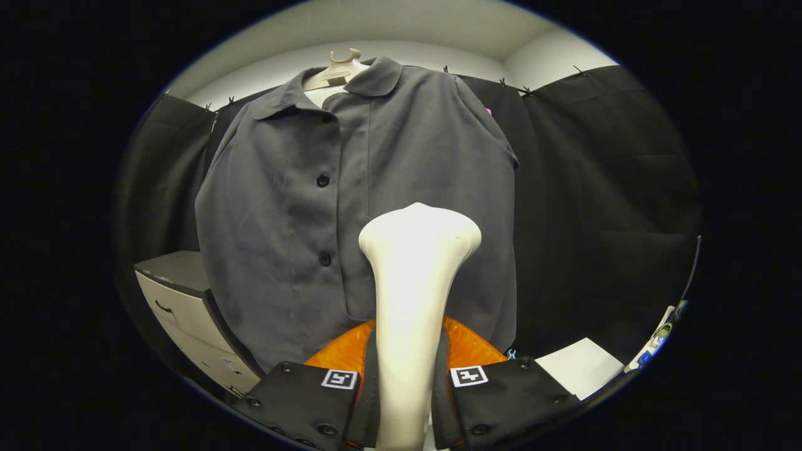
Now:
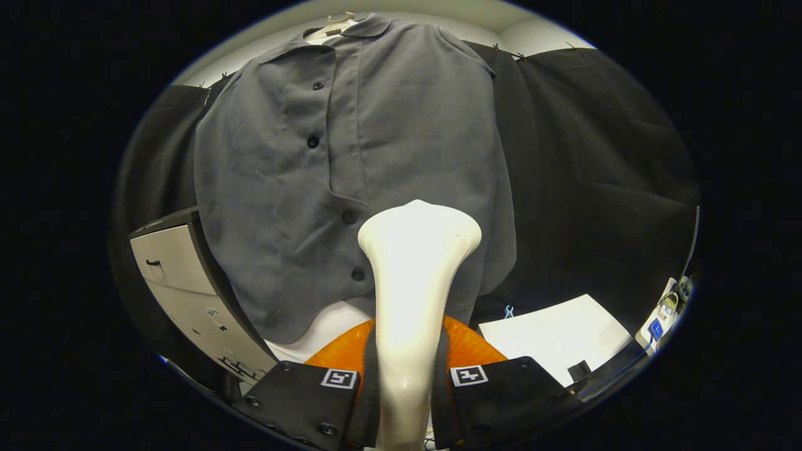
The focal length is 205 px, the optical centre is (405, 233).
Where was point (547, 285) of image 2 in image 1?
[549, 333]
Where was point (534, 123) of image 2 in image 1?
[540, 173]
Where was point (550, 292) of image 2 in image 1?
[552, 338]
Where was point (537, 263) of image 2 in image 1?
[539, 313]
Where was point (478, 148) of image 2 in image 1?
[491, 272]
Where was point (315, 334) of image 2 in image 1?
hidden
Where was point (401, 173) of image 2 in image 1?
hidden
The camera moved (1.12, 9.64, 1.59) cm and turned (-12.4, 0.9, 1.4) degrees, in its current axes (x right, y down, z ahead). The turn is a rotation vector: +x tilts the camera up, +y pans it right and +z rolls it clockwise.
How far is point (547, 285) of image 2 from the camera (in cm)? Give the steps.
Match in image 1: (549, 333)
Lens distortion: too large to triangulate
Depth ≈ 90.3 cm
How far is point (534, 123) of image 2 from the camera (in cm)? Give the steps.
Match in image 1: (540, 173)
Lens distortion: too large to triangulate
Depth ≈ 72.5 cm
